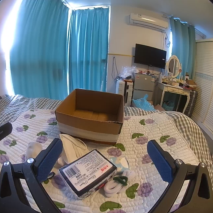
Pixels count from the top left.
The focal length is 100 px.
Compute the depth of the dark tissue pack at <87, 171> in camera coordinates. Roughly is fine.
0.2 m
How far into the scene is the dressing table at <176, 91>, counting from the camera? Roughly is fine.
1.6 m
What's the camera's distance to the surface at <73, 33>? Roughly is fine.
1.8 m
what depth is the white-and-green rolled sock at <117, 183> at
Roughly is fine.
0.2 m
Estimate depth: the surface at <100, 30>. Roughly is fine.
1.8 m
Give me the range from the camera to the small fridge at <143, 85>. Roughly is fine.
1.7 m
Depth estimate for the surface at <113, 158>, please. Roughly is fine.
0.3 m
